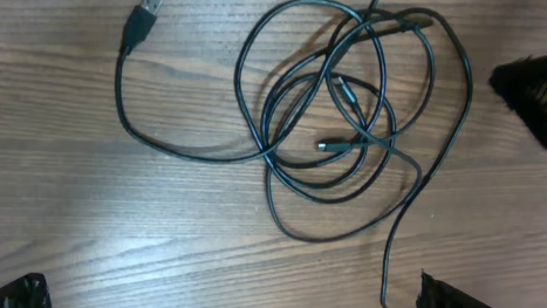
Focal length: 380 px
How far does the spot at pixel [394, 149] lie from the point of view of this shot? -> 37.3 centimetres.
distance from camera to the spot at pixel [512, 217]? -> 45.5 centimetres.
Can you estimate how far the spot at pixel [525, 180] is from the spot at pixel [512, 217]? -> 4.5 centimetres.
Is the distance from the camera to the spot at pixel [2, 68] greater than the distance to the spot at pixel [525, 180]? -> No.
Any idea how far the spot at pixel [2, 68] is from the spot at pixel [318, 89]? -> 24.8 centimetres.
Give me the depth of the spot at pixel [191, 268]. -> 36.2 centimetres.
